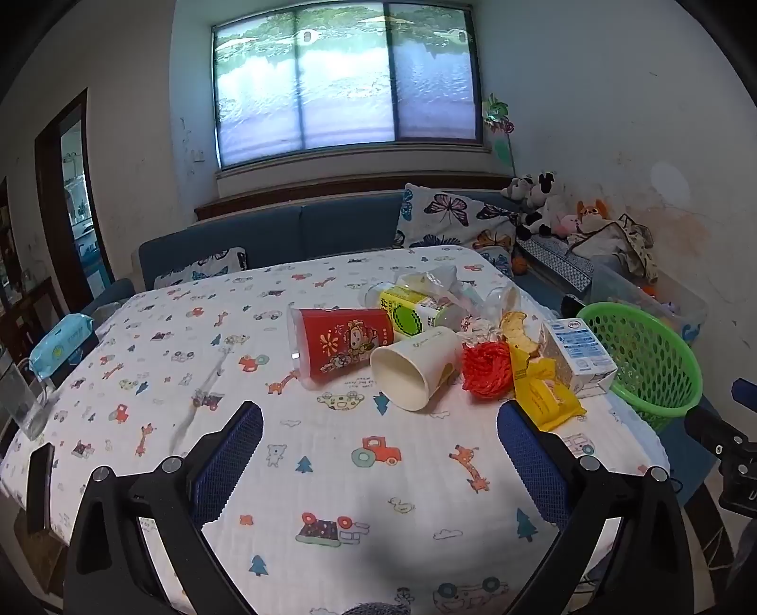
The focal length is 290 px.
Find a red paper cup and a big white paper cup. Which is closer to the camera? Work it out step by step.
Red paper cup: pixel (327, 340), depth ≈ 30.1 cm
Big white paper cup: pixel (419, 366), depth ≈ 25.8 cm
Comparison: 25.8 < 30.1
Closer to the camera: big white paper cup
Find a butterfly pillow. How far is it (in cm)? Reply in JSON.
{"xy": [230, 261], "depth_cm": 128.7}
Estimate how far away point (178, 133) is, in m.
1.151
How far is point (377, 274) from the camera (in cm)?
59.1
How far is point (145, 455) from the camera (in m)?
0.227
